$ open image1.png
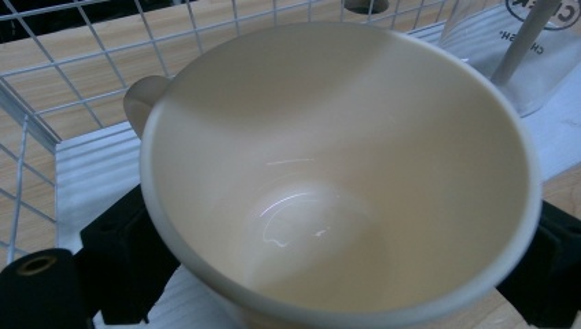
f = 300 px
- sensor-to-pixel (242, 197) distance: 11 centimetres
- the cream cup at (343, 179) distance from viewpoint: 12 centimetres
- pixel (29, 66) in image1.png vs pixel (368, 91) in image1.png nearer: pixel (368, 91) in image1.png
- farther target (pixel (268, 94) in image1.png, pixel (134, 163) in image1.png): pixel (134, 163) in image1.png
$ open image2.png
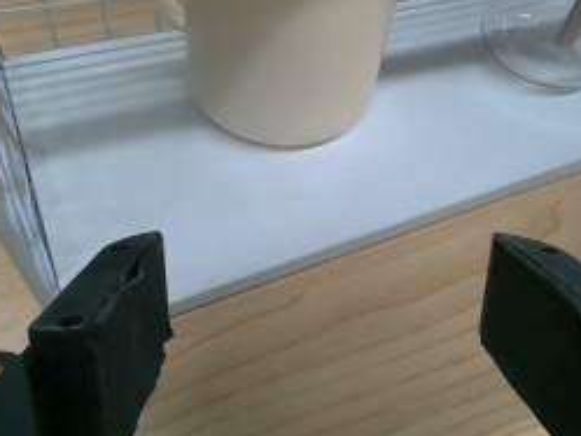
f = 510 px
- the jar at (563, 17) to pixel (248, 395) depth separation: 7 centimetres
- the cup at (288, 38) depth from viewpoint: 18 centimetres
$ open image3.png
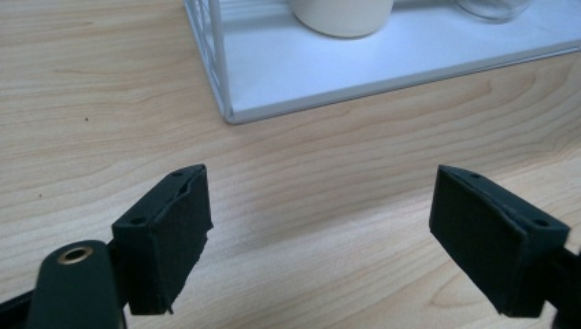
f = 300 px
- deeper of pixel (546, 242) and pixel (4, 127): pixel (4, 127)
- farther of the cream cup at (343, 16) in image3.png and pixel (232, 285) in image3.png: the cream cup at (343, 16) in image3.png
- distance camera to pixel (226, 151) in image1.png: 10 centimetres
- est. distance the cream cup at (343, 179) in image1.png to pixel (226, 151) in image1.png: 5 centimetres
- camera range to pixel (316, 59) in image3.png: 22 centimetres
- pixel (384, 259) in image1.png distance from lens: 10 centimetres
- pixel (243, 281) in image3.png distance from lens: 14 centimetres
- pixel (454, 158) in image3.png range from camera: 20 centimetres
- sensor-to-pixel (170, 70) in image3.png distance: 22 centimetres
